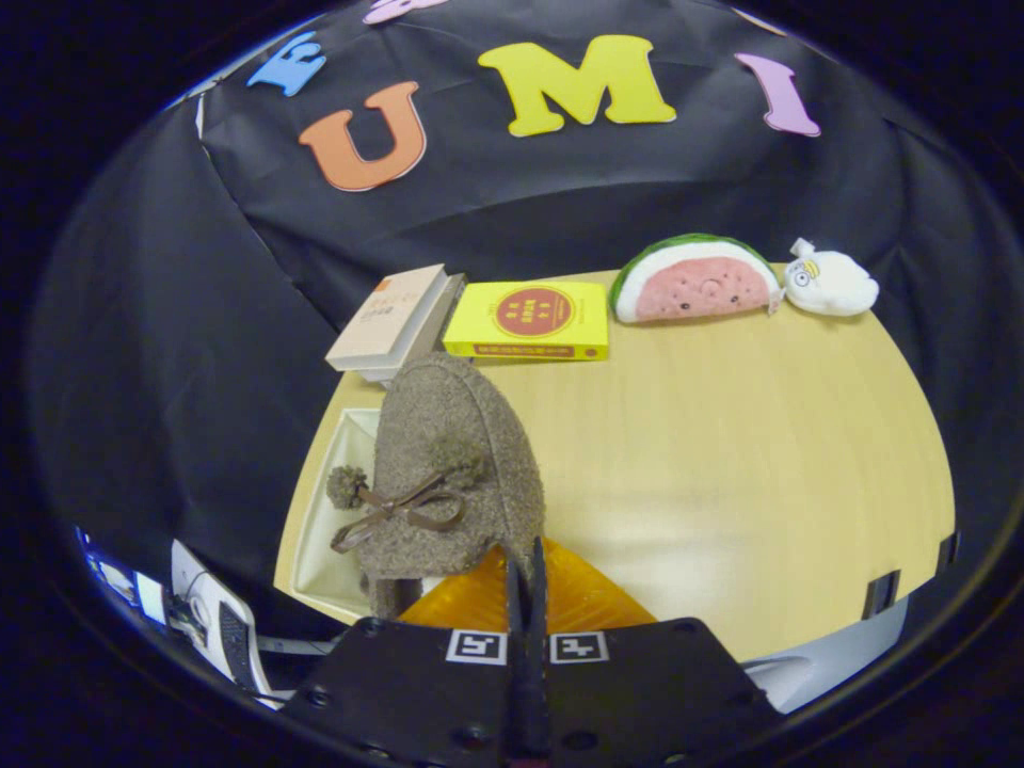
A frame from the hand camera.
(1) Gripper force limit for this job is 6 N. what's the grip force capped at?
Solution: 6 N
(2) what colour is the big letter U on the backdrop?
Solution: The letter U is orange.
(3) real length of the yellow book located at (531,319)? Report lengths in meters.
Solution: approximately 0.264 m
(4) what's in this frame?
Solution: A fisheye view of a gripper holding a fuzzy item with a ribbon bow over a wooden table, with books and plush toys along the back and big letters on a black backdrop.
